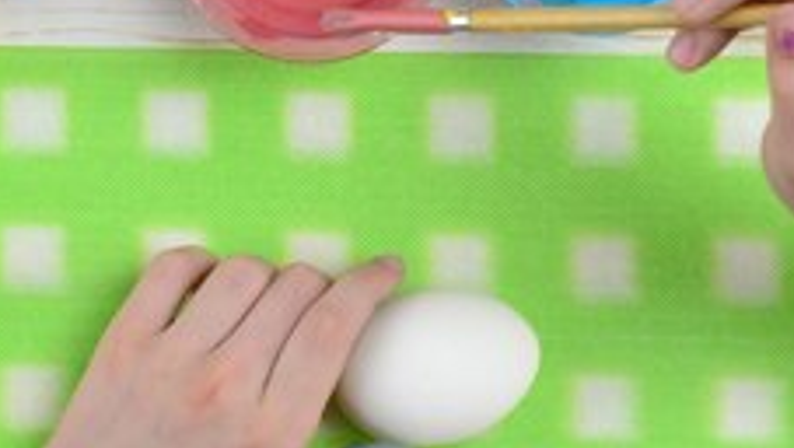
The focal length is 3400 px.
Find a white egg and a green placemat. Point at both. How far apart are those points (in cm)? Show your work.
White egg: pixel (438, 369), depth ≈ 93.8 cm
Green placemat: pixel (620, 292), depth ≈ 97.6 cm
Gap across the image ≈ 5.4 cm
Depth gap = 97.6 − 93.8 = 3.8 cm
Straight-line distance = √(gap across the image² + depth gap²) = √(5.4² + 3.8²) = 6.6 cm
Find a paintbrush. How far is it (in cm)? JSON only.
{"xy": [634, 15], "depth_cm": 84.4}
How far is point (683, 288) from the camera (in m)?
0.98
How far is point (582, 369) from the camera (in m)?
0.97
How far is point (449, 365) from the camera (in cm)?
93.8
